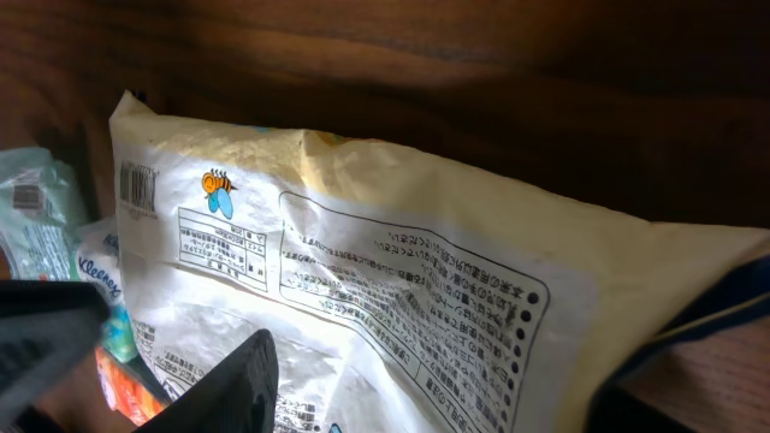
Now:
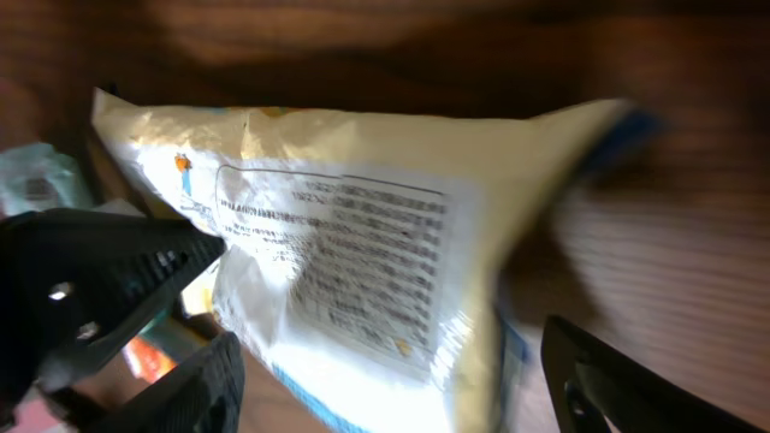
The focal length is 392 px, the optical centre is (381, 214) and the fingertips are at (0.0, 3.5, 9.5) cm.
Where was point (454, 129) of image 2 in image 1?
[558, 208]
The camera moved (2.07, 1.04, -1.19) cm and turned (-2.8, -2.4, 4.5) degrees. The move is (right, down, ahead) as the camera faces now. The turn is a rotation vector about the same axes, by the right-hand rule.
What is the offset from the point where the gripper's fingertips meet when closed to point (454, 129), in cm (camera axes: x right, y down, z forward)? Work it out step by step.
In image 1: (558, 208)
Lens distortion: small
Without the rotation = (558, 208) rotated by (2.8, 2.4, -4.5) degrees = (577, 174)
Disparity in x = 577 − 454 = 123 px
Pixels from centre = 577 − 381 = 196 px
Depth = (focal length × move right − pixels from centre × move ahead) ÷ disparity = (392 × 2.07 − 196 × (-1.19)) ÷ 123 = (811.44 − (-233.24)) ÷ 123 = 1044.68 ÷ 123 = 8.5 cm
Right of the camera = (x − centre x) × depth ÷ focal length = (454 − 381) × 8.5 ÷ 392 = 1.6 cm
Down from the camera = (y − centre y) × depth ÷ focal length = (129 − 214) × 8.5 ÷ 392 = -1.8 cm
Offset = (right, down, depth) − fingertips = (1.6, -1.8, 8.5) − (0.0, 3.5, 9.5) = (1.6, -5.3, -1.0) cm
Is that point where the fingertips would close? no
